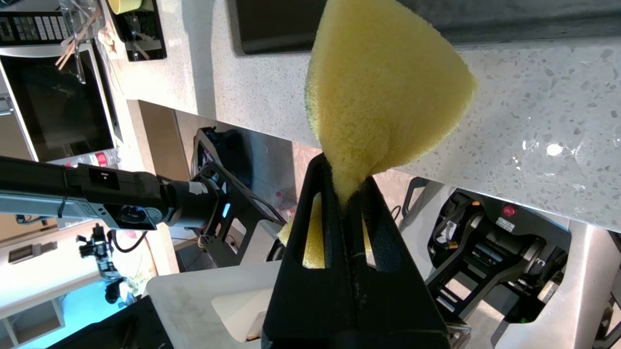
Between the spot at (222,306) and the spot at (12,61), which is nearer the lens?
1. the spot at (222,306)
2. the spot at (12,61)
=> 1
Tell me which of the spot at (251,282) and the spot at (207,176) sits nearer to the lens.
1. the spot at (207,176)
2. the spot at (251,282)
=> 2
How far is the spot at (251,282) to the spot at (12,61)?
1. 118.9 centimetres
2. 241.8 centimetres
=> 1
